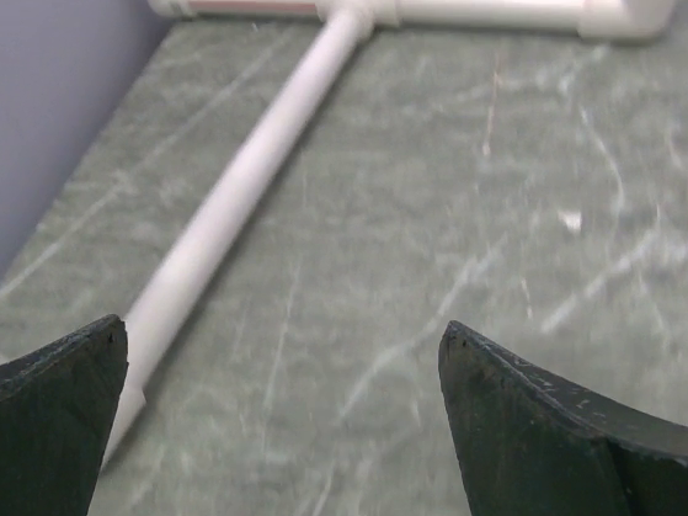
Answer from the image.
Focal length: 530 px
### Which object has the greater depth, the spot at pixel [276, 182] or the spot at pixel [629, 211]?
the spot at pixel [276, 182]

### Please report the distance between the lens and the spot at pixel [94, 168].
36.5cm

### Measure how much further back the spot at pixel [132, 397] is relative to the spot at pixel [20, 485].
14.5cm

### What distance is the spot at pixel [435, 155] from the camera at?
32.6cm

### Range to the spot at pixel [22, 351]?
27.7cm

